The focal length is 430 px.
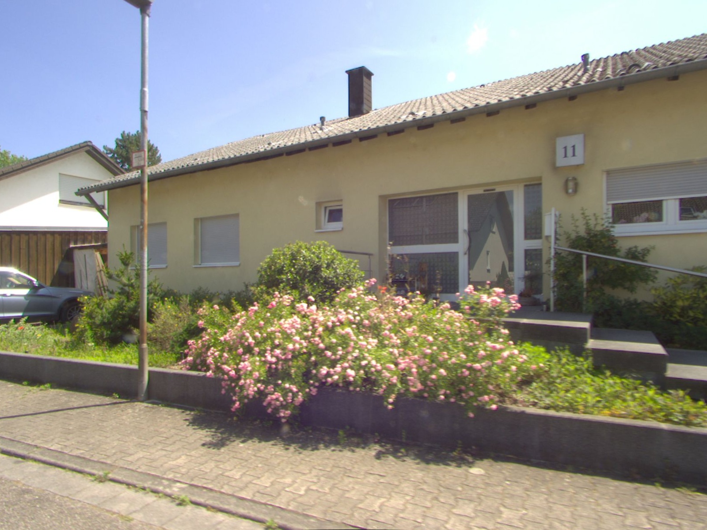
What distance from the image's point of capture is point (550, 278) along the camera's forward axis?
22.8 feet

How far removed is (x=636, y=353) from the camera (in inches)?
158

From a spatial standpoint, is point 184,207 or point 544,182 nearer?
point 544,182

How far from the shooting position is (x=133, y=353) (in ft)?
22.0

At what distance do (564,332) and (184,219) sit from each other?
986 cm

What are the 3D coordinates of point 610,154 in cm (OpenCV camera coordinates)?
(383, -158, 654)

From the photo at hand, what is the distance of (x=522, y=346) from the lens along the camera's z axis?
4.68m

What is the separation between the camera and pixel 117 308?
8330 millimetres

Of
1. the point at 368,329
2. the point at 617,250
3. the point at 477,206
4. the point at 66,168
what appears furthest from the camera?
the point at 66,168

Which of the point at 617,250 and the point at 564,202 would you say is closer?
the point at 617,250

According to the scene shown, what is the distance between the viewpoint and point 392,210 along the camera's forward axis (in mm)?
8882

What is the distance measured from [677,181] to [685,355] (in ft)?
9.21

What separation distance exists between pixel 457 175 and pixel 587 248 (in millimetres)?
2482

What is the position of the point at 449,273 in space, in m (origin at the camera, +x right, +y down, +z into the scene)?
(1.82, 0.16, 8.21)

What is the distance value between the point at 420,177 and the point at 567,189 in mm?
2492

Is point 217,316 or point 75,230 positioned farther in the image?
point 75,230

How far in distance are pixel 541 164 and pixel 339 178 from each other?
385 cm

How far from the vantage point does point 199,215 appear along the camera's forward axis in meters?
11.2

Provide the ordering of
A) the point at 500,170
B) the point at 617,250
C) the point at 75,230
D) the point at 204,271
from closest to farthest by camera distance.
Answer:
the point at 617,250 → the point at 500,170 → the point at 204,271 → the point at 75,230

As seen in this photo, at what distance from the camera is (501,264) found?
7704 mm

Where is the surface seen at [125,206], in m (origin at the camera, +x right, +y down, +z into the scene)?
(-6.78, -1.68, 12.87)

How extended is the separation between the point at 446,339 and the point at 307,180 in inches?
228

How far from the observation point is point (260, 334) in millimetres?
4827
